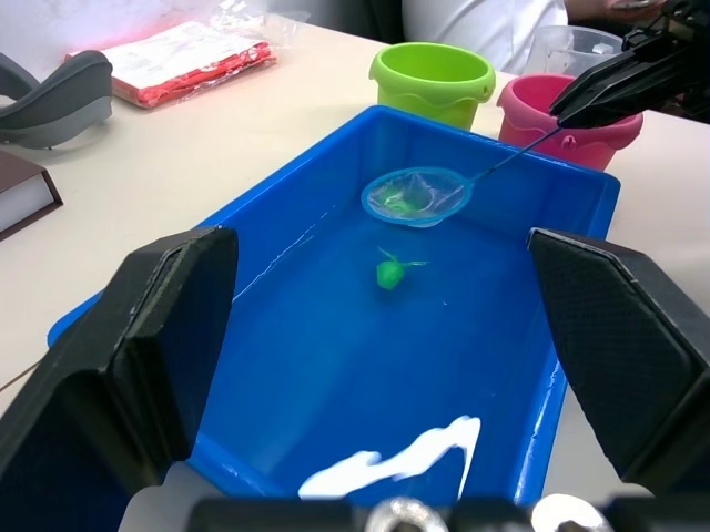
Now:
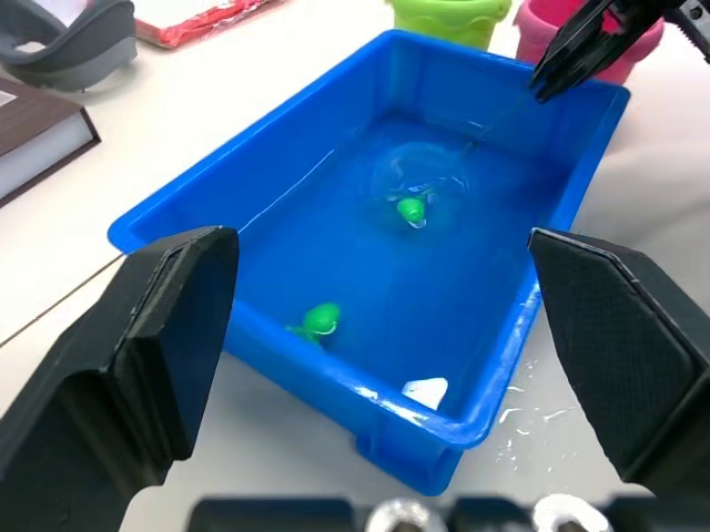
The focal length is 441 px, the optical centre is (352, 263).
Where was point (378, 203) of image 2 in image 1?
[362, 283]
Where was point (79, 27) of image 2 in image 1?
[53, 84]
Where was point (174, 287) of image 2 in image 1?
on the gripper
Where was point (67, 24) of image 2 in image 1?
[40, 81]
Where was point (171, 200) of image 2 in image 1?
hidden
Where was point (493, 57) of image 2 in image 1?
[477, 137]
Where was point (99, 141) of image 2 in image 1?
[60, 204]
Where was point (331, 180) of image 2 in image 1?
[312, 257]
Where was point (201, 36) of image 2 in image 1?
[181, 97]
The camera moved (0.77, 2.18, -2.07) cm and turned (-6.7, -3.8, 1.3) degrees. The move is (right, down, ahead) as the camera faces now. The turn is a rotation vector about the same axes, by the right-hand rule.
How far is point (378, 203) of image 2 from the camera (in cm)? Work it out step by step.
Same point in image 1: (362, 283)
Lens distortion: small
Corrected for the turn = (362, 283) rotated by (6.7, 3.8, -1.3) degrees = (391, 231)
Parallax in y = 231 − 203 = 28 px
Pixels from centre = 231 − 263 = -32 px
Depth = (focal length × move down − pixels from centre × move ahead) / parallax = (441 × 2.18 − (-32) × (-2.07)) / 28 = (961.38 − 66.24) / 28 = 895.14 / 28 = 32.0 cm
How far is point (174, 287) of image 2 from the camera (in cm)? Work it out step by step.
Same point in image 1: it moves with the camera, so can't triangulate
Estimated depth ≈ 6.4 cm
